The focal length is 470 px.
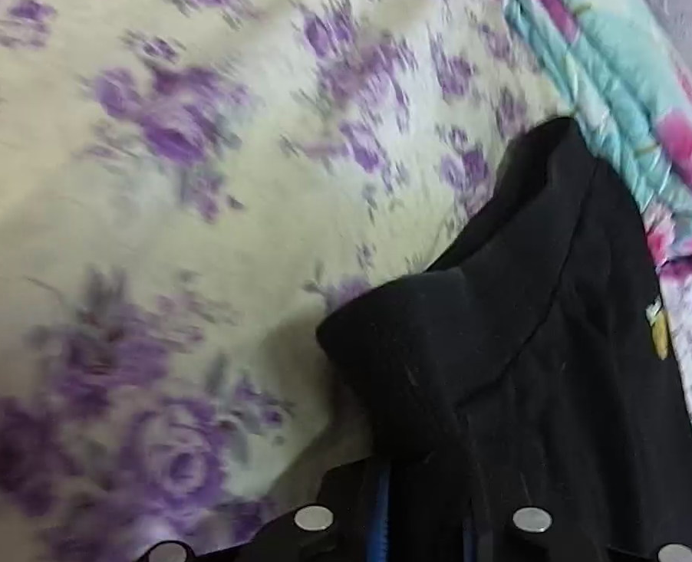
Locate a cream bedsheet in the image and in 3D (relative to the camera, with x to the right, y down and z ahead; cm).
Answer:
[42, 176], at (-6.8, -2.4, 8.7)

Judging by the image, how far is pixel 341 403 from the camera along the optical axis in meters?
0.131

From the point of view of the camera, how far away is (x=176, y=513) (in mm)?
89

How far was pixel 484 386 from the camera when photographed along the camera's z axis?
0.161 metres

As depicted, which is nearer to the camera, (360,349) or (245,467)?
(245,467)

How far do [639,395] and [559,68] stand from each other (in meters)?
0.304

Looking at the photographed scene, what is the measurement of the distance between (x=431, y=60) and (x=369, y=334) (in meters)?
0.173

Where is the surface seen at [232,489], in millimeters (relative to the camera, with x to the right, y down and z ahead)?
(-28, 48, 100)

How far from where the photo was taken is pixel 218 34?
0.141 metres

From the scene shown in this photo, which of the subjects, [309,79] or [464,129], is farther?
[464,129]

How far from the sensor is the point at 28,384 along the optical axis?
0.075 m

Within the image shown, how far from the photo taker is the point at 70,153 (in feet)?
0.307

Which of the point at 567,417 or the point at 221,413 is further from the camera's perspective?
the point at 567,417

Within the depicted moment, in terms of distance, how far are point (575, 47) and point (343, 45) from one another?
0.299 metres

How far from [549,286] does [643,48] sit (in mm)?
349

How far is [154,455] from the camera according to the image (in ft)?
0.296

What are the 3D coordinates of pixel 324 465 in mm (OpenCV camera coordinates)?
(-7, 49, 120)

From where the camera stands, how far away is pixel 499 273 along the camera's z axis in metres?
0.187
